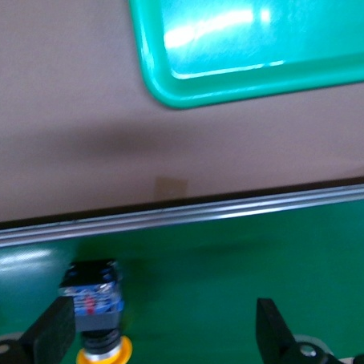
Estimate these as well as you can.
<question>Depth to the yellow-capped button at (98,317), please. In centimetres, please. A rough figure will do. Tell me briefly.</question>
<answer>Close to 21 centimeters.</answer>
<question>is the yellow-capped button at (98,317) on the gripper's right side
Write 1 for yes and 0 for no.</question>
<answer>0</answer>
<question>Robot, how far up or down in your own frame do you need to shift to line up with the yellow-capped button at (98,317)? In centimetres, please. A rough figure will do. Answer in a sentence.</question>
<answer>Offset is 3 centimeters down.</answer>
